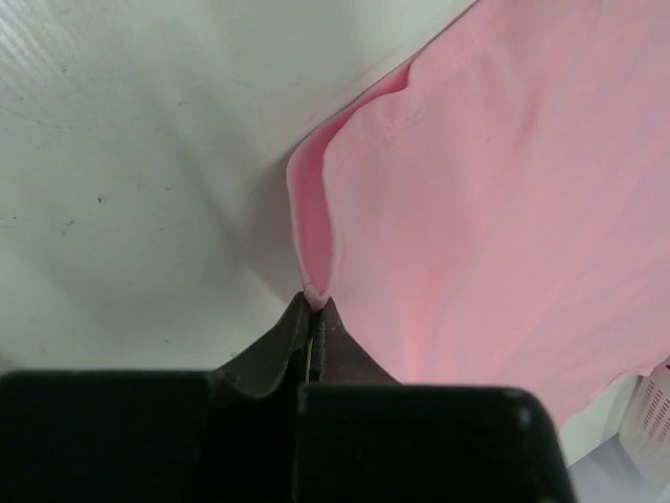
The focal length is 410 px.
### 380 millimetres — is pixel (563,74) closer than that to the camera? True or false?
true

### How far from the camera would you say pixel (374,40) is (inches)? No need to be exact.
7 inches, roughly.

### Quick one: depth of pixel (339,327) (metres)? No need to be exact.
Roughly 0.11 metres from the viewpoint.

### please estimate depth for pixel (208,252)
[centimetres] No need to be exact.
I'd estimate 19 centimetres.

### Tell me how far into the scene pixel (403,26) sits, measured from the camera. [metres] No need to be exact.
It's 0.17 metres away.

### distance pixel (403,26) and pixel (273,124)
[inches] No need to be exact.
Around 3 inches.

